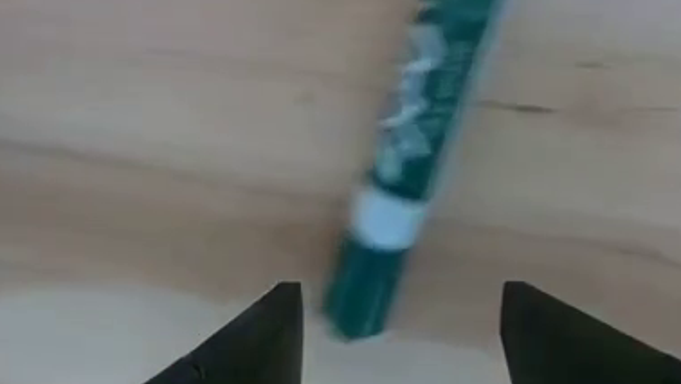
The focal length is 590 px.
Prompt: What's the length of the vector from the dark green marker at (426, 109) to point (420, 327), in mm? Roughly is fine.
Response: 60

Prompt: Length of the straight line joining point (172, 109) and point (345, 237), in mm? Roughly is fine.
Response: 52

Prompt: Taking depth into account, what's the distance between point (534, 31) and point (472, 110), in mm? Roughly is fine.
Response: 21

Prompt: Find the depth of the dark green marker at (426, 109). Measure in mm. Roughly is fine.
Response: 118

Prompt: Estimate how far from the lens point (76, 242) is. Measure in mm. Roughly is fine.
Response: 155

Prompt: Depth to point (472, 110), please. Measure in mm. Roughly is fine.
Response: 130

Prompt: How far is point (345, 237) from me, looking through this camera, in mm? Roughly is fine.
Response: 144

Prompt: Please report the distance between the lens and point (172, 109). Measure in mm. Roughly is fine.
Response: 140

